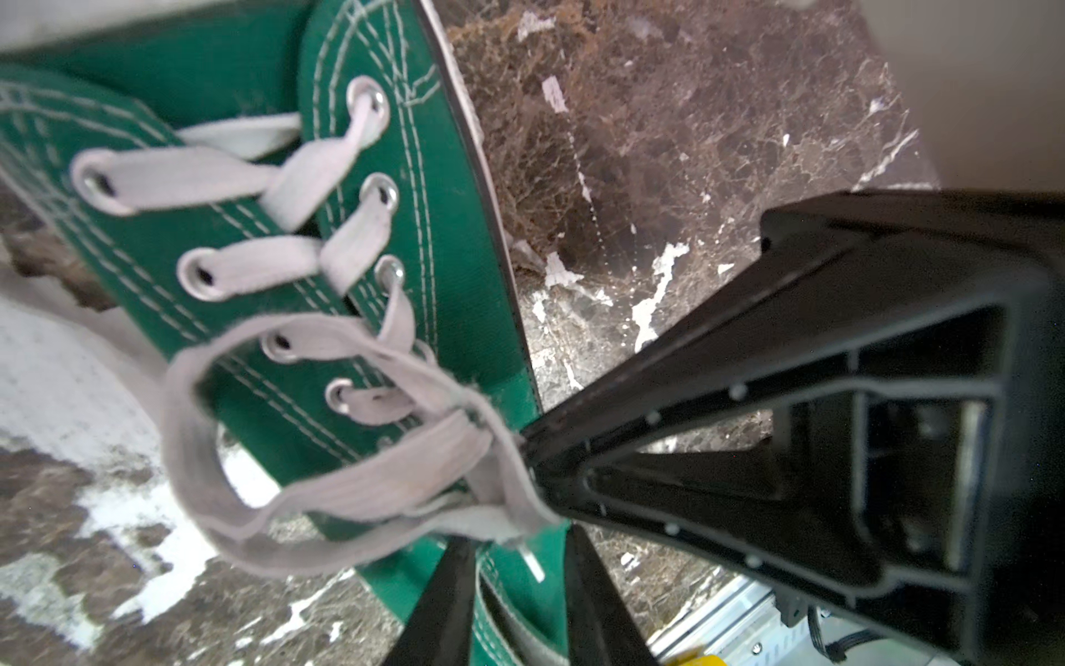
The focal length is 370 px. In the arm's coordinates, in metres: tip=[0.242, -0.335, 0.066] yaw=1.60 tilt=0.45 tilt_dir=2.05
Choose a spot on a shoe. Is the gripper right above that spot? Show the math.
Shoe: pixel (290, 232)
Spot straight below the gripper: (454, 433)
Offset right in the picture: about -0.040 m
Offset up in the picture: about 0.072 m
Picture right, in the arm's axes = (cos(yaw), sin(yaw)) = (cos(1.60), sin(1.60)) = (-0.029, 1.000)
Picture up, in the arm's axes = (-sin(yaw), cos(yaw)) = (-1.000, -0.029)
Move = offset right * picture right + offset up * picture up = -0.040 * (-0.029, 1.000) + 0.072 * (-1.000, -0.029) = (-0.071, -0.042) m
New position = tip + move = (0.242, -0.335) + (-0.071, -0.042) = (0.171, -0.377) m
Length of the move = sqrt((-0.071)^2 + (-0.042)^2) = 0.082 m
Lined up (within 0.02 m)? 0.082 >= 0.02, so no
